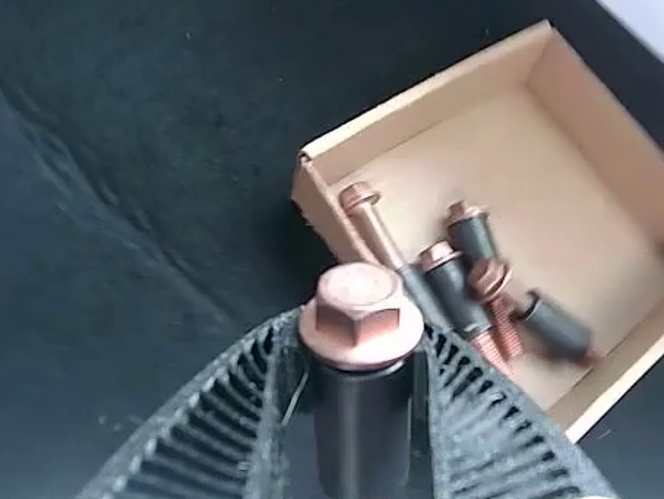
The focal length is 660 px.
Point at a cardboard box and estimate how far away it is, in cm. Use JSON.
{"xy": [517, 132], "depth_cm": 36.2}
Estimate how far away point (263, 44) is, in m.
0.362
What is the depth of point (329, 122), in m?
0.352
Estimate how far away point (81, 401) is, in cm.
26.3
